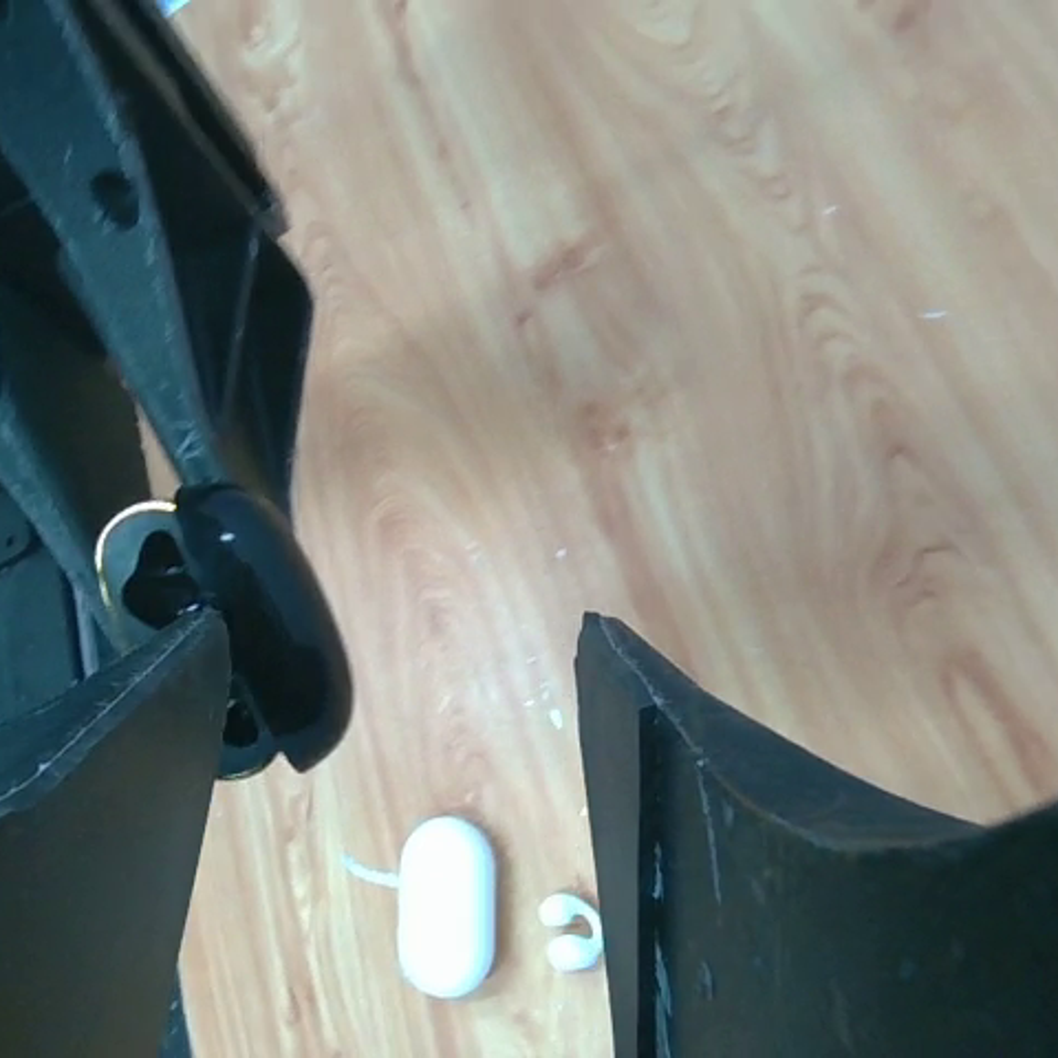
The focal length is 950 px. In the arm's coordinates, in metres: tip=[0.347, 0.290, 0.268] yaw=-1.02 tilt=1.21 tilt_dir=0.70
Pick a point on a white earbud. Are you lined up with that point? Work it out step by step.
White earbud: at (571, 948)
Spot straight below the gripper: (668, 747)
Gap right in the picture ≈ -0.041 m
Gap up in the picture ≈ -0.074 m
Picture right, in the arm's axes = (cos(yaw), sin(yaw)) = (cos(-1.02), sin(-1.02)) = (0.523, -0.852)
Picture up, in the arm's axes = (-sin(yaw), cos(yaw)) = (0.852, 0.523)
Move = gap right × picture right + gap up × picture up = -0.041 × (0.523, -0.852) + (-0.074) × (0.852, 0.523) = (-0.084, -0.004) m
Target = tip + move = (0.347, 0.290) + (-0.084, -0.004) = (0.263, 0.286) m
Distance to move = √((-0.084)² + (-0.004)²) = 0.084 m
Lined up (within 0.02 m)? 0.084 ≥ 0.02, so no
